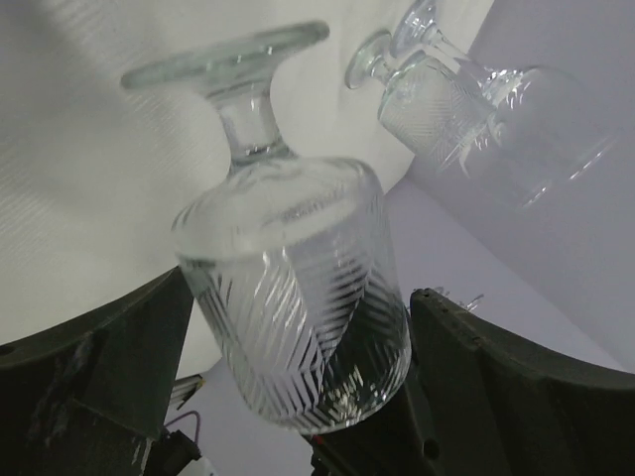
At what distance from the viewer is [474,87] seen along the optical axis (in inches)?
13.06

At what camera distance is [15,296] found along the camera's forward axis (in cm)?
21.4

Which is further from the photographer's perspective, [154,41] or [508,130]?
[508,130]

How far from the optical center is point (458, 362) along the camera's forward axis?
100mm

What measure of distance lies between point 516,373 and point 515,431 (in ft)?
0.042

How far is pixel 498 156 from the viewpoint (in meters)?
0.387

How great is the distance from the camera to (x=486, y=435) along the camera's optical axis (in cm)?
8.7

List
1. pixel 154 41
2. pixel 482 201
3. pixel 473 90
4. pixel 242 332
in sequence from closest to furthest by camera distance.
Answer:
pixel 242 332 → pixel 154 41 → pixel 473 90 → pixel 482 201

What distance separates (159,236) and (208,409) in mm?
775

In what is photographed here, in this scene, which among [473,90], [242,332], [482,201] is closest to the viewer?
[242,332]

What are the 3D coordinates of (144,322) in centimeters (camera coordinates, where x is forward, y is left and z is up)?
(10.4, 4.7, -2.2)

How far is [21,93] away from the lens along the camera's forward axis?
0.138 meters

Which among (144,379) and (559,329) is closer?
(144,379)

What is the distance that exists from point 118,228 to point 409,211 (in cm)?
87.8

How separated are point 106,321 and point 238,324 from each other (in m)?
0.035

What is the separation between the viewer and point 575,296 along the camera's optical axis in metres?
0.855

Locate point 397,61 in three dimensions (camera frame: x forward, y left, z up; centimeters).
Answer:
(38.2, -7.6, 17.9)

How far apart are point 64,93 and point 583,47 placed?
565mm

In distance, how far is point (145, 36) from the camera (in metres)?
0.160

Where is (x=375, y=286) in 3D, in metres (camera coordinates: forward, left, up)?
(0.124, -0.018, -0.014)

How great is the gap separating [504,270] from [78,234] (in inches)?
39.33

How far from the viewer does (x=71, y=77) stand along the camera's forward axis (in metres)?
0.148

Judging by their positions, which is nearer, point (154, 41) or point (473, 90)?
point (154, 41)
